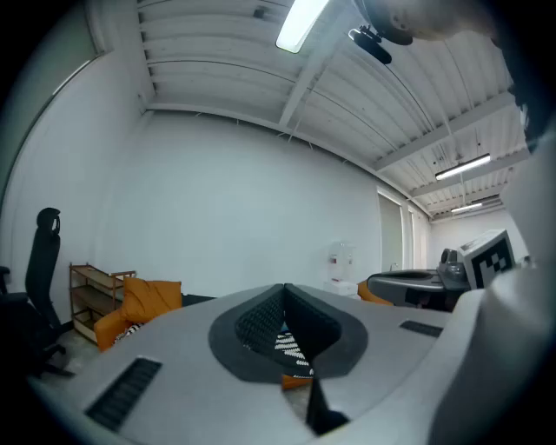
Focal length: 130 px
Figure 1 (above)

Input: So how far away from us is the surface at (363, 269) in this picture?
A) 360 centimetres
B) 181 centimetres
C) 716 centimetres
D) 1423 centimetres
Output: B) 181 centimetres
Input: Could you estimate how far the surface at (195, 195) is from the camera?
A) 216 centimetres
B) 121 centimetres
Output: B) 121 centimetres
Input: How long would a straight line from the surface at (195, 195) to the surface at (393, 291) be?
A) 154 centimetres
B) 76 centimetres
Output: A) 154 centimetres
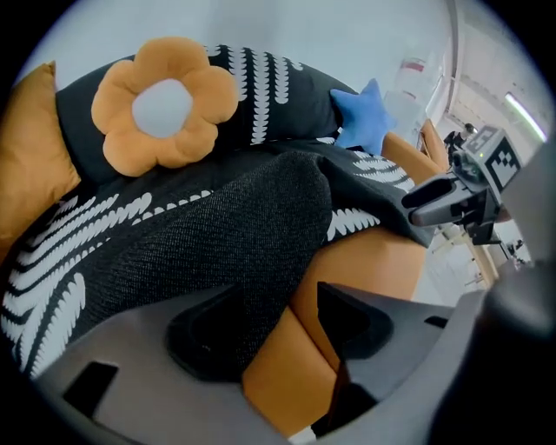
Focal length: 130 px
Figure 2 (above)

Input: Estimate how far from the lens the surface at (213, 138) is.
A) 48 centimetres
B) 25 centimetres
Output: B) 25 centimetres
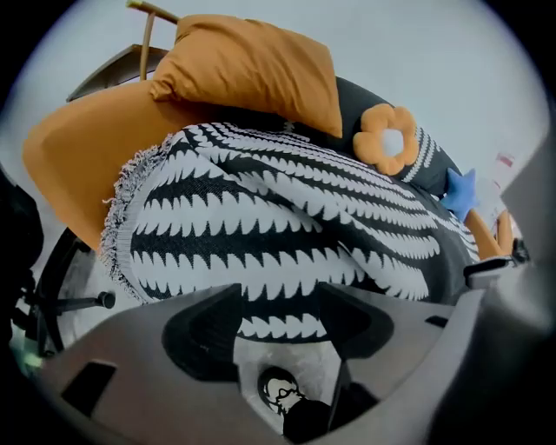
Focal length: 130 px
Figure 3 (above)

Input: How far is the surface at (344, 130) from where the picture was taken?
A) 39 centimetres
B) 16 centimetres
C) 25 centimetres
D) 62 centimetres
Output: A) 39 centimetres
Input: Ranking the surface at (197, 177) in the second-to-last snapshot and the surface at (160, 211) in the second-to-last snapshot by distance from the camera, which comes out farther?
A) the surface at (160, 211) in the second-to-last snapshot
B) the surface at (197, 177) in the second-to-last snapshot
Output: B) the surface at (197, 177) in the second-to-last snapshot
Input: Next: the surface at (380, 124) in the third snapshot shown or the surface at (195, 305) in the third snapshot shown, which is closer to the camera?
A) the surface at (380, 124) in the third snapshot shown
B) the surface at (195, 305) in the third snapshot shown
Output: B) the surface at (195, 305) in the third snapshot shown
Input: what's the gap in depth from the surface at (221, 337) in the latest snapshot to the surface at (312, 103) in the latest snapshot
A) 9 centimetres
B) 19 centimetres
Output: B) 19 centimetres
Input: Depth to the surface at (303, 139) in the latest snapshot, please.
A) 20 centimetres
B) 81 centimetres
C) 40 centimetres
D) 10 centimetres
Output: C) 40 centimetres
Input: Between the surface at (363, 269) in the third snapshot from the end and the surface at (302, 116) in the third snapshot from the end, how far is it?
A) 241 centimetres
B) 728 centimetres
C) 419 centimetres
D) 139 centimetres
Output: A) 241 centimetres
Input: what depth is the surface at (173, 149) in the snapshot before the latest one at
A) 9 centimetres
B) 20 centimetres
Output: B) 20 centimetres
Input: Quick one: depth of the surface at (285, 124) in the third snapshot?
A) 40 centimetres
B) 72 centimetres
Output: A) 40 centimetres
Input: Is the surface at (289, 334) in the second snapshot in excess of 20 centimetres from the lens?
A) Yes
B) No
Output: B) No
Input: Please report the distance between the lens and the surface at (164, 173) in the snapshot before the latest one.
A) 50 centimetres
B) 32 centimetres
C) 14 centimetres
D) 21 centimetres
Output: D) 21 centimetres
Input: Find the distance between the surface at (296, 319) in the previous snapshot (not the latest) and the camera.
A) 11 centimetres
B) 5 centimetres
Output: A) 11 centimetres
